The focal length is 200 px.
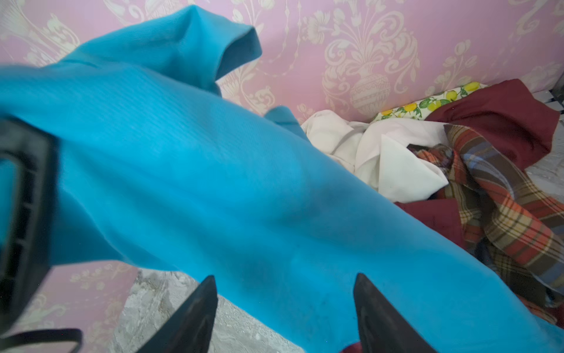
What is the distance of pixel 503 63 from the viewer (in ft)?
1.142

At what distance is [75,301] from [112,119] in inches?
34.00

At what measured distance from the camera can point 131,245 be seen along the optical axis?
0.359 feet

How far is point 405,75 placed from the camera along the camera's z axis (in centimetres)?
37.9

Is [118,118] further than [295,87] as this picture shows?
No

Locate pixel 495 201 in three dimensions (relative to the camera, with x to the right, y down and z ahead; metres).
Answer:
(0.229, 0.030, 0.212)

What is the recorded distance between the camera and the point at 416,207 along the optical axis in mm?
250

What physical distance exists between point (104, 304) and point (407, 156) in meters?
0.965

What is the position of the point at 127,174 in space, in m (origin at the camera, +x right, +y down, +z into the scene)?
(-0.078, 0.001, 0.098)

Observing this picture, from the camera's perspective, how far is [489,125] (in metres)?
0.332

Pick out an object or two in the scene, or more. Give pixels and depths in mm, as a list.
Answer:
- wallpaper (366, 46): 343 mm
- white garment (384, 159): 272 mm

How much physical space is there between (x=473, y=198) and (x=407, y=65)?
244mm

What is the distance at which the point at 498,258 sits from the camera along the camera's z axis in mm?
241

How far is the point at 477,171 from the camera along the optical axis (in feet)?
0.777

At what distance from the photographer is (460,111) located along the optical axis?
1.155ft

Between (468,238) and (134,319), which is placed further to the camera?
(134,319)

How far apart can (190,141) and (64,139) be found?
0.057 metres

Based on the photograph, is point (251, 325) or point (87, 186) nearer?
point (87, 186)
